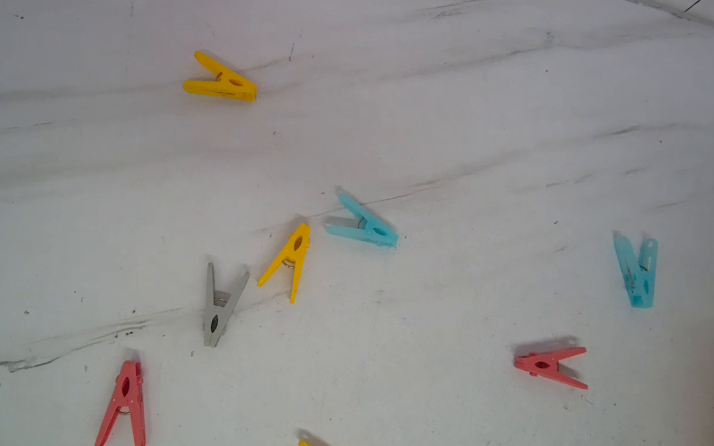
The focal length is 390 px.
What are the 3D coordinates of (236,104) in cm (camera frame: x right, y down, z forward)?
(-9.9, -9.0, 31.1)

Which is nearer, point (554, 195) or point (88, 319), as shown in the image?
point (88, 319)

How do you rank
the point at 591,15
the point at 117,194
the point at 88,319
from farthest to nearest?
the point at 591,15 → the point at 117,194 → the point at 88,319

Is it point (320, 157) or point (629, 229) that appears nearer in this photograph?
point (320, 157)

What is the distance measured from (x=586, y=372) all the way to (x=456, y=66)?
26.2cm

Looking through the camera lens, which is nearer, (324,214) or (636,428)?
(324,214)

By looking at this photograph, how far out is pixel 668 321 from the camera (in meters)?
0.363

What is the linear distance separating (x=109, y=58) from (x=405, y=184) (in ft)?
0.844

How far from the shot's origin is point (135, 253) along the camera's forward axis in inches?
10.43

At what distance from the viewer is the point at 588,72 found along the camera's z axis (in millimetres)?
403

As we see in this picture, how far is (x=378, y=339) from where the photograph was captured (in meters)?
0.297

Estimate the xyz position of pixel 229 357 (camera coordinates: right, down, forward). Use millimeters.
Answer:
(-93, 92, 266)

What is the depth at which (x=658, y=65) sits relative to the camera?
424mm

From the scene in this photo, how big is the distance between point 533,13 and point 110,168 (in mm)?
396

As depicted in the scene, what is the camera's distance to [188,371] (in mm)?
257

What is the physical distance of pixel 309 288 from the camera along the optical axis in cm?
29.2

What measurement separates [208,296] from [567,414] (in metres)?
0.287

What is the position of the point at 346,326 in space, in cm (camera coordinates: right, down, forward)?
(-0.9, 7.4, 29.3)

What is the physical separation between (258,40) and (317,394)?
27.2 centimetres

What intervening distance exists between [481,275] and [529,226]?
0.060 metres

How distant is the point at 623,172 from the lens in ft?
1.269

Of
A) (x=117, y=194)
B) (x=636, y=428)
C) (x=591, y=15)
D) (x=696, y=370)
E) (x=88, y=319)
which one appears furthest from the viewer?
(x=591, y=15)

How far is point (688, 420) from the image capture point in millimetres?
347
